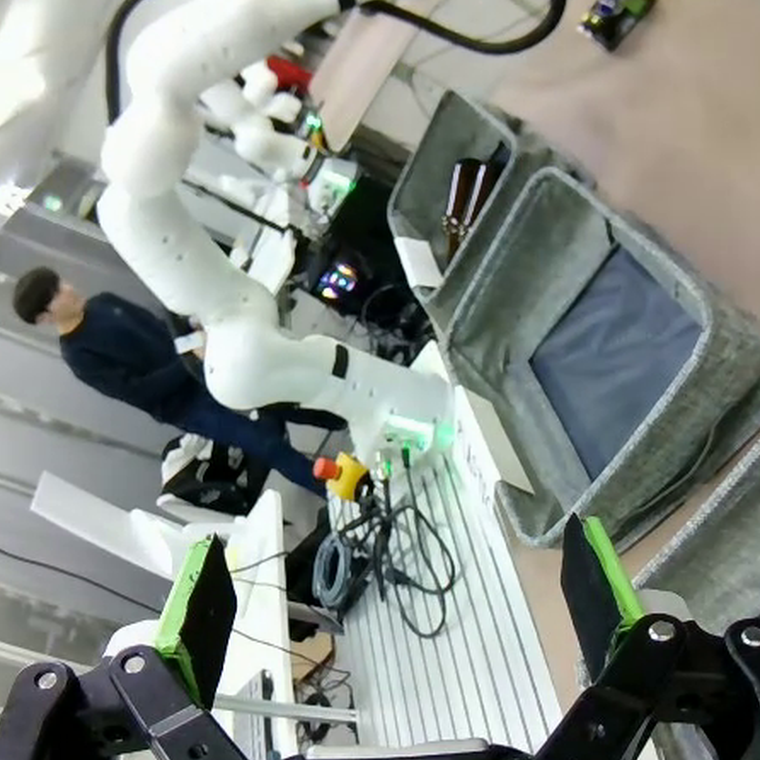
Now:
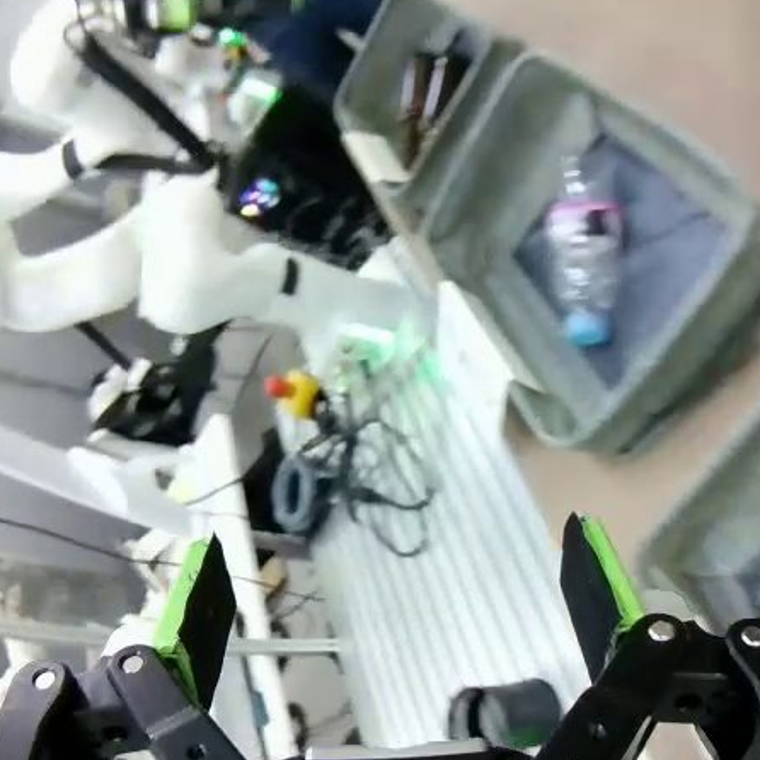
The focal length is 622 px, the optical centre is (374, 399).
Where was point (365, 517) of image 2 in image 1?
[394, 597]
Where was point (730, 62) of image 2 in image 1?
[733, 173]
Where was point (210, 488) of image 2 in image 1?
[256, 558]
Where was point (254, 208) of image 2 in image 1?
[331, 291]
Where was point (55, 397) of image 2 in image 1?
[129, 458]
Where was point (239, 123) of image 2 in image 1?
[317, 210]
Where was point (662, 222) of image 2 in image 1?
[659, 334]
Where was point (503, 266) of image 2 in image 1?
[519, 372]
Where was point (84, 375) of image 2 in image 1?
[159, 440]
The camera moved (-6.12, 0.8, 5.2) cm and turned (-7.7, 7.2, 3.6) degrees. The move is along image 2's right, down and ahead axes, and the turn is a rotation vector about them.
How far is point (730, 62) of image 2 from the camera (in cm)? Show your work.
Match in image 1: (733, 173)
Lens distortion: too large to triangulate
Estimated depth ≈ 42.3 cm
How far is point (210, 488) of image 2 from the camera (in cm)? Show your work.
Match in image 1: (256, 558)
Lens distortion: small
With the camera's turn undone = (256, 558) rotated by (7.7, -7.2, -3.6) degrees = (185, 484)
Shift in x = 185 − 210 = -25 px
Pixels from centre = 185 − 374 = -189 px
Depth = (focal length × move right − pixels from centre × move ahead) / shift = (622 × (-6.12) − (-189) × 5.2) / (-25) = (-3806.64 − (-982.8)) / (-25) = -2823.84 / (-25) = 113.0 cm
